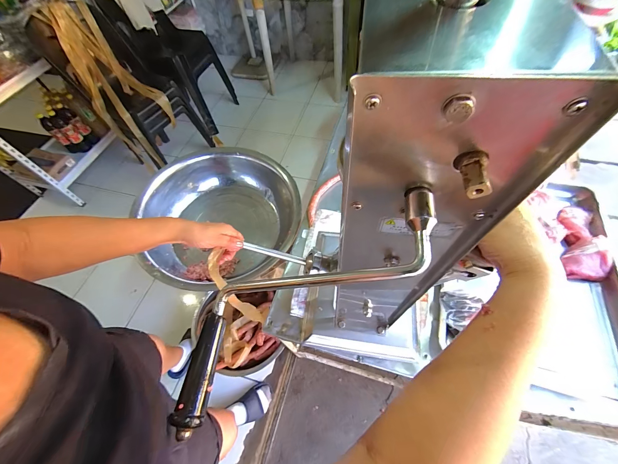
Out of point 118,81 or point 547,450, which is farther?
point 118,81

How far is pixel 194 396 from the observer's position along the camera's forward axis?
0.671ft

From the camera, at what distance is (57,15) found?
1.261 metres

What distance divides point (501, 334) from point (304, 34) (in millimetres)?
2631

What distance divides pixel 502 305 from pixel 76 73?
1.939 meters

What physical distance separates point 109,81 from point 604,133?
10.546 feet

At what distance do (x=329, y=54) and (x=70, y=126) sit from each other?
1948 millimetres

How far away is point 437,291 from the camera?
627 mm

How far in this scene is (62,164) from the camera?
1.564 meters

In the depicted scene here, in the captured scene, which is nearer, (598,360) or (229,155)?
(598,360)

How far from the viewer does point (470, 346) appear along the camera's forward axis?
0.773 ft

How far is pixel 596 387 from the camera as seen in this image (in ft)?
1.761

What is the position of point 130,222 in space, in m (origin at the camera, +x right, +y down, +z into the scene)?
(-0.294, -0.015, 0.439)

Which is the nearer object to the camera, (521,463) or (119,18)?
(521,463)

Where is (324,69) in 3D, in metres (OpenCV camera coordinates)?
(0.130, -1.378, 2.261)

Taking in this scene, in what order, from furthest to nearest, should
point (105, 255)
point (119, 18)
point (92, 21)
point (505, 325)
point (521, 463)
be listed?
point (119, 18) > point (92, 21) > point (521, 463) > point (105, 255) > point (505, 325)

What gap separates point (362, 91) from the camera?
14.2 cm

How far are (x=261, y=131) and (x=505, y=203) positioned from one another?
6.509 ft

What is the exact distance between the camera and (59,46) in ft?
4.256

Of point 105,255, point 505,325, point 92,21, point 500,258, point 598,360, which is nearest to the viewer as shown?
point 505,325

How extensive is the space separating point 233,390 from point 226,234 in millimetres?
915

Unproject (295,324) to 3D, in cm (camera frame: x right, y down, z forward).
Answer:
(-3.4, 23.0, 66.2)

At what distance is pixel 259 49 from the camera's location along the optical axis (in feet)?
7.799
